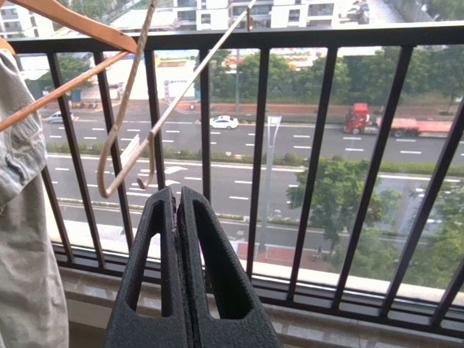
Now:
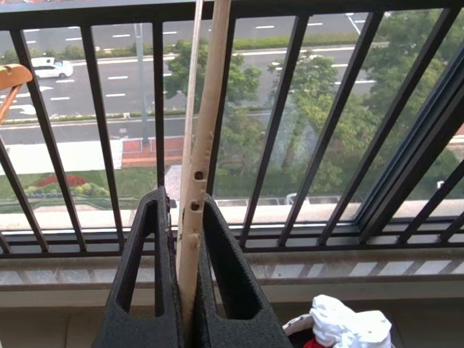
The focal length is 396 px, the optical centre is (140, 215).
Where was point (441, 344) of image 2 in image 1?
out of view
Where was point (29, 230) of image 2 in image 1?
[125, 254]
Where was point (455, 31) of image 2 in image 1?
out of view
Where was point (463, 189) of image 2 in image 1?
out of view
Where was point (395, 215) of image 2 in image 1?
out of view
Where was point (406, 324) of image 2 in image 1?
out of view
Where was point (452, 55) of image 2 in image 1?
out of view
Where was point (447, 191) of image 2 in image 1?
out of view
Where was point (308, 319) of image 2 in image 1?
out of view
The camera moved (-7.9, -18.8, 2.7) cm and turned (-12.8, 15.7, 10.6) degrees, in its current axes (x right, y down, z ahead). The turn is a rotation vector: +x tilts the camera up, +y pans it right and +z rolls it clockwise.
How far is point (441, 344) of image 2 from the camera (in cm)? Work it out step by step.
In image 1: out of view, so can't triangulate
Estimated depth ≈ 142.3 cm
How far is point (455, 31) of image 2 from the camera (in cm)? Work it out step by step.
In image 1: out of view, so can't triangulate
Estimated depth ≈ 76.1 cm
